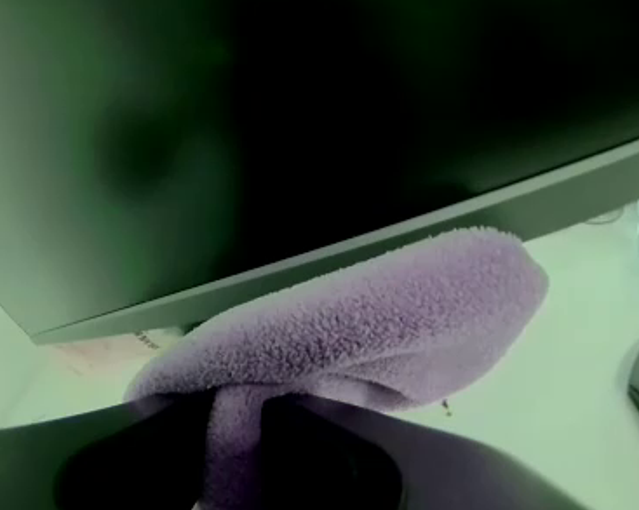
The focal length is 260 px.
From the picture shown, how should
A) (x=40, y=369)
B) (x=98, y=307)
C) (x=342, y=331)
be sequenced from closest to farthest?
(x=342, y=331) < (x=98, y=307) < (x=40, y=369)

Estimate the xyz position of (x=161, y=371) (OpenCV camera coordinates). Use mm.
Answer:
(-57, 45, 81)

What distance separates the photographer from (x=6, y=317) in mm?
390

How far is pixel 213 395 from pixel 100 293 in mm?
93

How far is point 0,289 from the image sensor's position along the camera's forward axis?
13.8cm

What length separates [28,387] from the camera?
1.261ft

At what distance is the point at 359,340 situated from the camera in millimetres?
83

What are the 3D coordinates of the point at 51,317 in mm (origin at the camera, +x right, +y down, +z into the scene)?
(-220, 55, 142)

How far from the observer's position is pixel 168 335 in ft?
0.910

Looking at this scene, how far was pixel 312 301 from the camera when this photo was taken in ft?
0.290

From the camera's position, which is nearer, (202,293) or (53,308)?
(202,293)

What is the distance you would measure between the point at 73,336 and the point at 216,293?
18.0 centimetres

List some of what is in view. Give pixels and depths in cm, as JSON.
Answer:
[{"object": "fluffy purple cloth", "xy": [347, 336], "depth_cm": 8.3}]

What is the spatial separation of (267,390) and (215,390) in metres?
0.019

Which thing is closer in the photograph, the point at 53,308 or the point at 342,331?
the point at 342,331

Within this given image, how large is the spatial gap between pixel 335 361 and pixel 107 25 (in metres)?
0.124

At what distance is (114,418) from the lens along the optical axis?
0.052 meters

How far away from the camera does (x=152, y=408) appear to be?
6.6 centimetres
